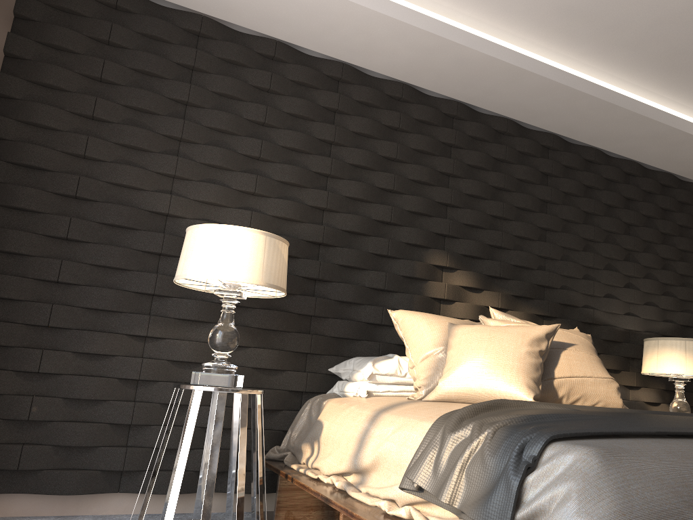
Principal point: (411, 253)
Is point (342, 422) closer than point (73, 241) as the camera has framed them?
Yes

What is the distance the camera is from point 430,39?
3.22 meters

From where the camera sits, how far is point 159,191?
9.64 feet

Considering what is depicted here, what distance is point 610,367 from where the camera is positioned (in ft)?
13.5

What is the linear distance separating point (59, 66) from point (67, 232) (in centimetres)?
81

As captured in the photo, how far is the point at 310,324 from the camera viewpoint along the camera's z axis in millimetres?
3209

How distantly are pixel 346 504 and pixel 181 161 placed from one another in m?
1.87

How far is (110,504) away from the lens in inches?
106

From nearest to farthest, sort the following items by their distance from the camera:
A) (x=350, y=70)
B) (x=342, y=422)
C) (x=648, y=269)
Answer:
(x=342, y=422) → (x=350, y=70) → (x=648, y=269)

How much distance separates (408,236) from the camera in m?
3.54

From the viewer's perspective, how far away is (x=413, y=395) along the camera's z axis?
2658mm

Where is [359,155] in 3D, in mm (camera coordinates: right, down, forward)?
(-307, -573, 3457)

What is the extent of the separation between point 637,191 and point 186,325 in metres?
3.36

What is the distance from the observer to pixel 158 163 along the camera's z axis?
294cm

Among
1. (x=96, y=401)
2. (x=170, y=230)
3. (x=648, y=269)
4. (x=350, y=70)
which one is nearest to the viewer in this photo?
(x=96, y=401)

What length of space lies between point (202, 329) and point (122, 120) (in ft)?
3.57

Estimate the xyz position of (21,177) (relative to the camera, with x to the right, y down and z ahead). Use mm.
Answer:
(-1751, -343, 2674)

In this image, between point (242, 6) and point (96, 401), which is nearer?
point (96, 401)

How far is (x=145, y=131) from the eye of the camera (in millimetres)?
2919

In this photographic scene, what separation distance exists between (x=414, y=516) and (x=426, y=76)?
261 cm

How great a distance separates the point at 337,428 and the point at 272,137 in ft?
5.35

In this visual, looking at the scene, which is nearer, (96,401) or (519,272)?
(96,401)

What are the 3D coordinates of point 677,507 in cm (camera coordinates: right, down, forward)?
(56, 53, 125)
